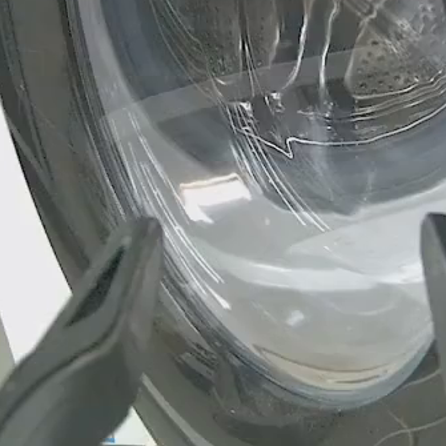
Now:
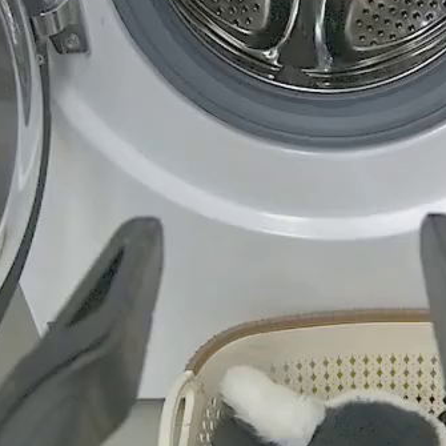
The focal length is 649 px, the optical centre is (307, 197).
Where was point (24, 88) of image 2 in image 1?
moved
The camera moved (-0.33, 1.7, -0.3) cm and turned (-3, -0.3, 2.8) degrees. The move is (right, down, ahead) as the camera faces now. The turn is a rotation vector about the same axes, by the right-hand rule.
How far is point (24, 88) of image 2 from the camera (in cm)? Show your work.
Match in image 1: it moved, so can't triangulate
Estimated depth ≈ 33.4 cm
